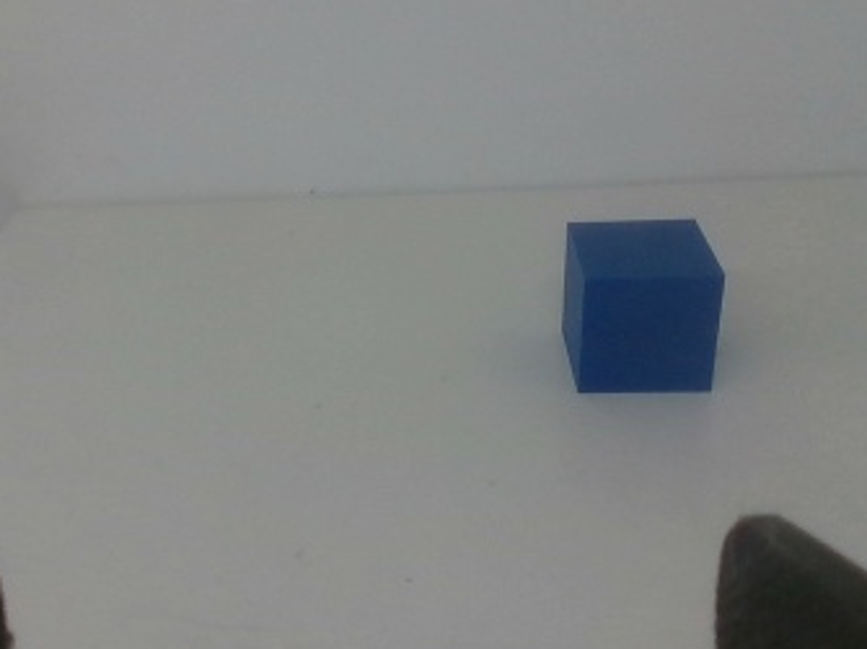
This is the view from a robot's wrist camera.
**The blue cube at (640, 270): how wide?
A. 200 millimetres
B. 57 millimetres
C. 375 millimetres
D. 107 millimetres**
B.

